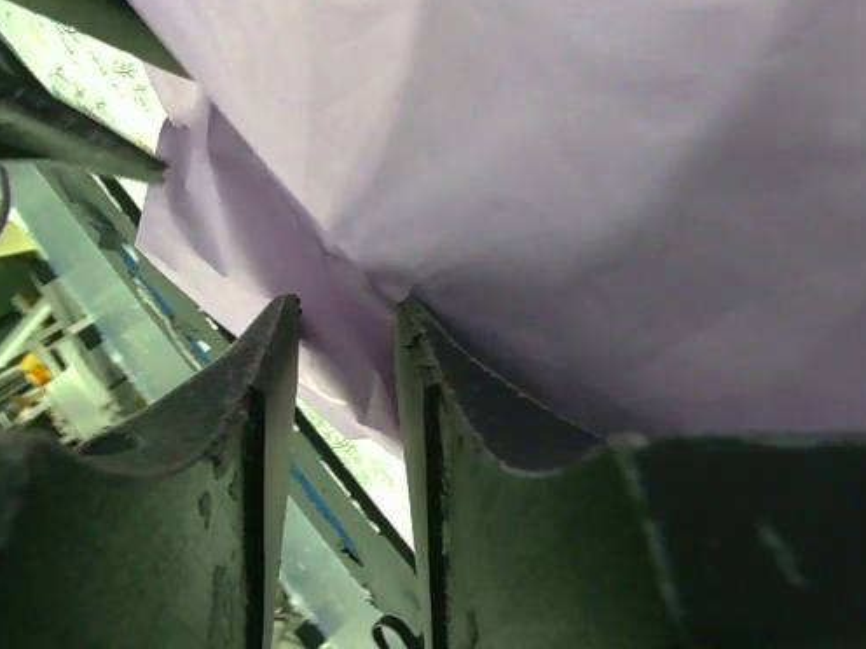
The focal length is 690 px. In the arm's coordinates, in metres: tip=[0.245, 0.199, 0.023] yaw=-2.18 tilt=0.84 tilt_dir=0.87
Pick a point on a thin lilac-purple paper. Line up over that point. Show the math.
Thin lilac-purple paper: at (564, 74)
Going straight down, the gripper lands at: (380, 287)
Error right in the picture ≈ 0.029 m
Error up in the picture ≈ 0.067 m
Picture right, in the arm's axes = (cos(yaw), sin(yaw)) = (cos(-2.18), sin(-2.18)) = (-0.572, -0.820)
Picture up, in the arm's axes = (-sin(yaw), cos(yaw)) = (0.820, -0.572)
Move = error right * picture right + error up * picture up = 0.029 * (-0.572, -0.820) + 0.067 * (0.820, -0.572) = (0.038, -0.062) m
New position = tip + move = (0.245, 0.199) + (0.038, -0.062) = (0.283, 0.137) m
Distance to move = sqrt(0.038^2 + (-0.062)^2) = 0.073 m
Lined up already (within 0.02 m)? 0.073 >= 0.02, so no
